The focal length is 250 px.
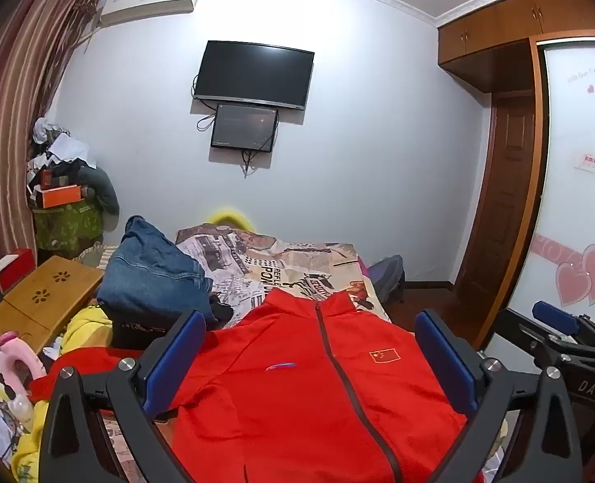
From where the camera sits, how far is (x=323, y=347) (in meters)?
0.49

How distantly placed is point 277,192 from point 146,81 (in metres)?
1.29

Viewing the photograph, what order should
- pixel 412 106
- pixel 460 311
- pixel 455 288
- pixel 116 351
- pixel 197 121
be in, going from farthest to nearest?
pixel 455 288, pixel 460 311, pixel 412 106, pixel 197 121, pixel 116 351

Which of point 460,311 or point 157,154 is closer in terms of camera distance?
point 157,154

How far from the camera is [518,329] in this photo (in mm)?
110

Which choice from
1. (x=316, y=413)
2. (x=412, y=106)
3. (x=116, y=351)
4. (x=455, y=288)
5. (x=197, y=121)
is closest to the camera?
(x=316, y=413)

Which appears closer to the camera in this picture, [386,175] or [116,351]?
[116,351]

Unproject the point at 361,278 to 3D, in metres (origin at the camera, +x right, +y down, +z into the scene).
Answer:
(0.262, 0.153, 0.999)

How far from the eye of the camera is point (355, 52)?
4.692 ft

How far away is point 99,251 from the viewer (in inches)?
37.97

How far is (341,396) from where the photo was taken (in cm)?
34.6

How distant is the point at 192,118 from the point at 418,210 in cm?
188.0

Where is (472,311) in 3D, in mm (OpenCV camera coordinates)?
(1621, 658, 1862)

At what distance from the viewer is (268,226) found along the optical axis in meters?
1.77

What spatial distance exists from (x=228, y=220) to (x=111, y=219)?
3.115ft

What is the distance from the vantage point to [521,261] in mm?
922

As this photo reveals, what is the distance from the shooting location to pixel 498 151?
1631 millimetres

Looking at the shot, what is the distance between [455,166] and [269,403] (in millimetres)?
2306

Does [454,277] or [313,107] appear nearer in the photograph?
[313,107]

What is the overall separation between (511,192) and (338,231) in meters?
1.55

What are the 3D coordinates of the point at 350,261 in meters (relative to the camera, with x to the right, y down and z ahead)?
(0.228, 0.088, 1.062)

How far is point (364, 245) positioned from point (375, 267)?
0.736 ft

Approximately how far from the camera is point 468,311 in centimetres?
186.0
